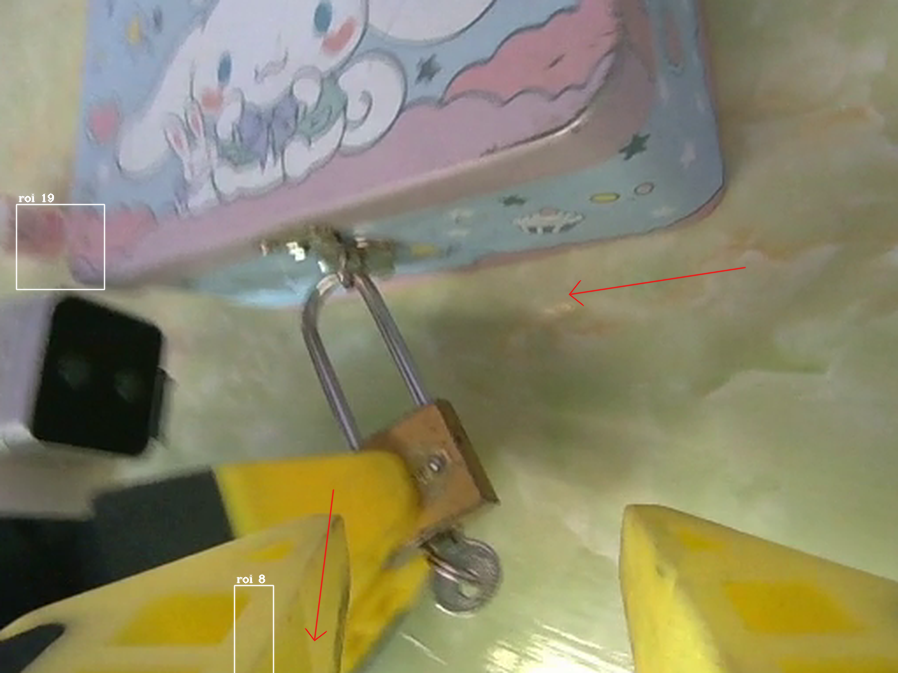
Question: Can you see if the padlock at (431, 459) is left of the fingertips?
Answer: yes

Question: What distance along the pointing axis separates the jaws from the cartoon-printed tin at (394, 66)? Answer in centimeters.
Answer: 7.4 centimetres ahead.

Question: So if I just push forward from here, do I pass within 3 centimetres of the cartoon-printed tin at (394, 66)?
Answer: no

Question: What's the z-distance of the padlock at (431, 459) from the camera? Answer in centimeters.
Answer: It's roughly 14.7 centimetres from the lens.

